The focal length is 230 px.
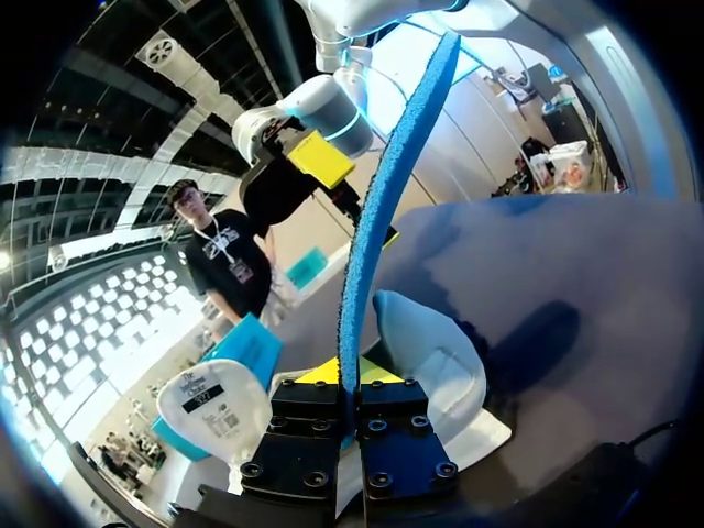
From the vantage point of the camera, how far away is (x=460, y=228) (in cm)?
42.0

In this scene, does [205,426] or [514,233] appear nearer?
[205,426]

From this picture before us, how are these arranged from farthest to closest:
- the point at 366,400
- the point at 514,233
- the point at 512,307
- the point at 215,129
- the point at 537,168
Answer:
the point at 215,129, the point at 537,168, the point at 514,233, the point at 512,307, the point at 366,400

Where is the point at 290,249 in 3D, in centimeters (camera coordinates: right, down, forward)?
(-59.5, -20.4, 227.7)

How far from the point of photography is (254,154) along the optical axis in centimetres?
25.1

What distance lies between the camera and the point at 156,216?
4342 millimetres

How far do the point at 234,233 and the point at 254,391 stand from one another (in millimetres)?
1200

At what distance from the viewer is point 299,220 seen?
2.186m

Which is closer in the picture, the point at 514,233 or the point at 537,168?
the point at 514,233

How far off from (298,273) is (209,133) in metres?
4.465

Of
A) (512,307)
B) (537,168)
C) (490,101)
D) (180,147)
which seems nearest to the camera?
(512,307)

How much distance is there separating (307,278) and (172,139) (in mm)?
4162

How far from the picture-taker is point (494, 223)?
1.079ft

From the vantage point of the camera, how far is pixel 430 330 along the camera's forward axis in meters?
0.107

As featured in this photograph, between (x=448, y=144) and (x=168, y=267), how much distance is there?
709.1 cm

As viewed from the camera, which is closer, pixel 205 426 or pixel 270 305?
pixel 205 426

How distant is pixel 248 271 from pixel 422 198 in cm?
167.4

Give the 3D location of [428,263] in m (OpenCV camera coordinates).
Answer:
(0.143, -0.011, 0.411)

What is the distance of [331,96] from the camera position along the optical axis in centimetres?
29.0

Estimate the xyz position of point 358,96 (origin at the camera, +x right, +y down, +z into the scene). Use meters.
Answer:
(0.017, -0.380, 0.407)

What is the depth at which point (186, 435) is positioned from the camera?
9.7 centimetres

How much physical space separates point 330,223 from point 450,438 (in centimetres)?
216.9

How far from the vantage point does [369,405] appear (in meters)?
0.071
